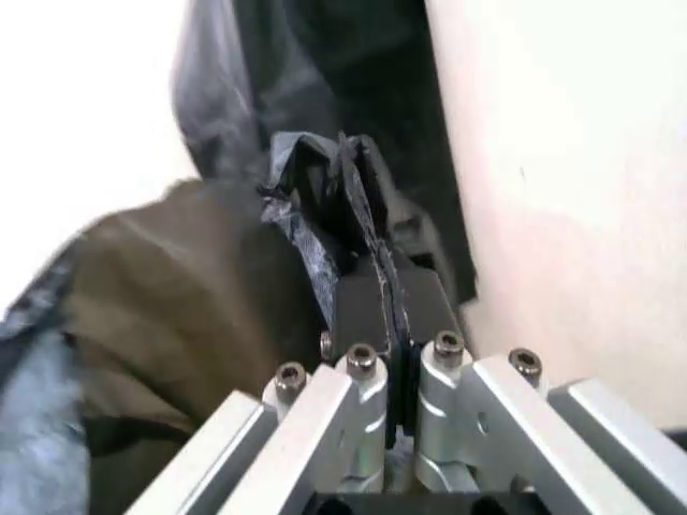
### What is the Euclidean distance between pixel [477, 64] and pixel [574, 28]? (Unit: m) Answer in a sentence.
Pixel [477, 64] and pixel [574, 28] sit about 0.083 meters from each other.

### Measure how far pixel [522, 196] and pixel [38, 52] are from each other. (Unit: m) Answer in a sentence.
The segment joining pixel [522, 196] and pixel [38, 52] has a length of 0.590 meters.

### I want to know how far pixel [38, 52] is from the camera. (Unit: m) Answer in a sentence.
From the look of it, pixel [38, 52] is 0.422 meters from the camera.

